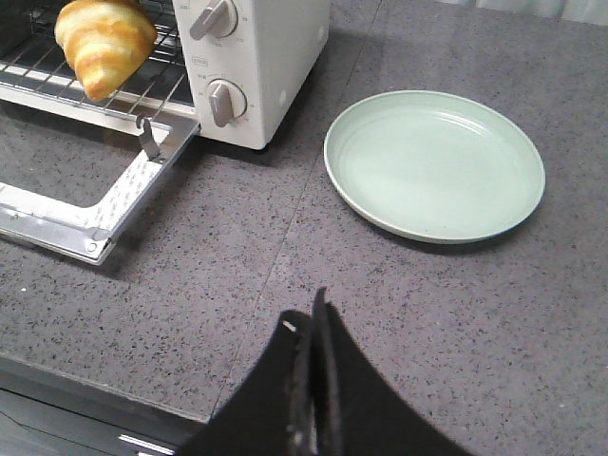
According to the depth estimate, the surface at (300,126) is 495 mm from the camera.
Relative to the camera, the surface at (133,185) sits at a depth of 379 mm.
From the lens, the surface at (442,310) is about 357 mm away.
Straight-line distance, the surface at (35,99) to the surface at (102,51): 120 mm.
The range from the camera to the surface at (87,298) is 358 mm.
